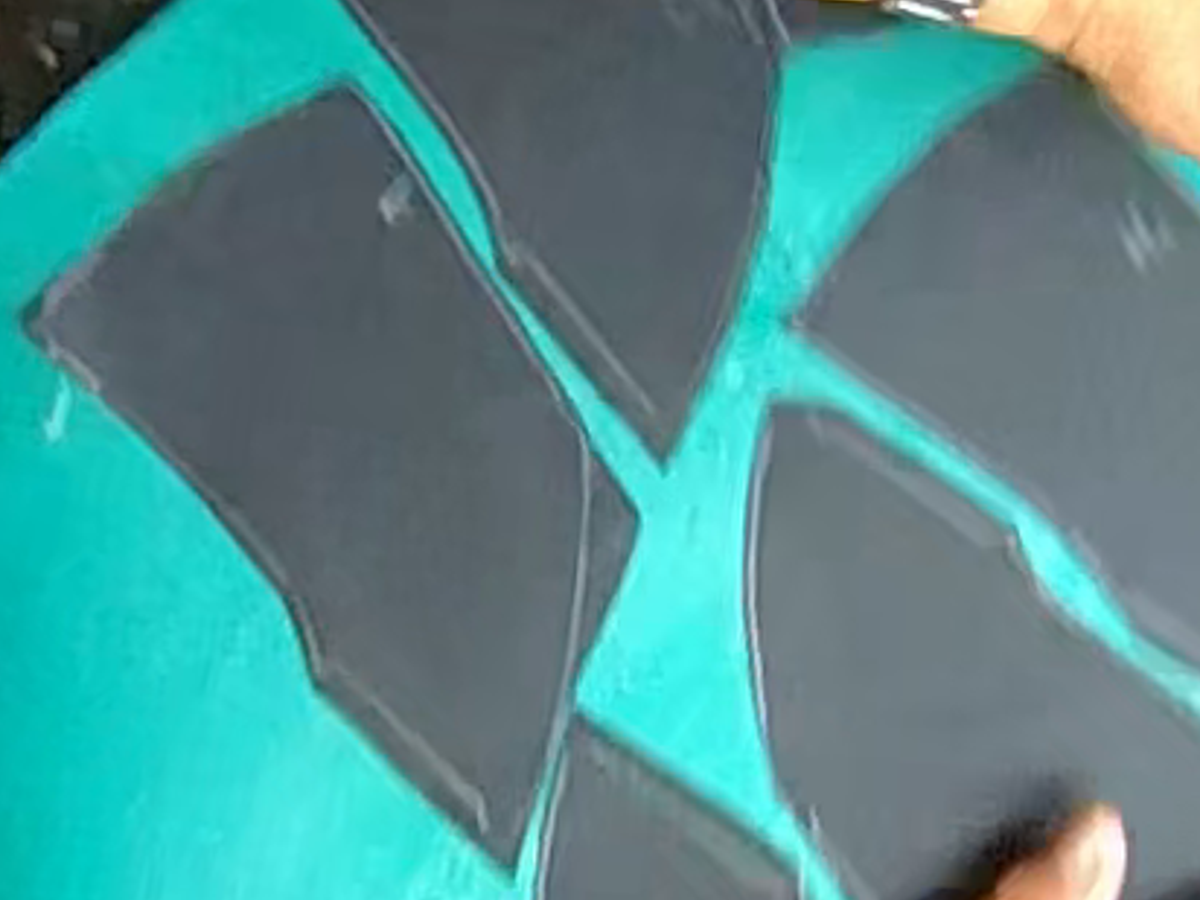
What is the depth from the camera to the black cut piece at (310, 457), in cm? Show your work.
Edge pixels: (52, 282), (519, 854)
Actual span across the view ≈ 17.9 cm
Span in the image = sqrt((519 - 52)^2 + (854 - 282)^2) = 738 px
Focal length ≈ 1790 px
Distance from the camera = focal length * actual span / span in the image = 1790 * 17.9 / 738 = 43.4 cm
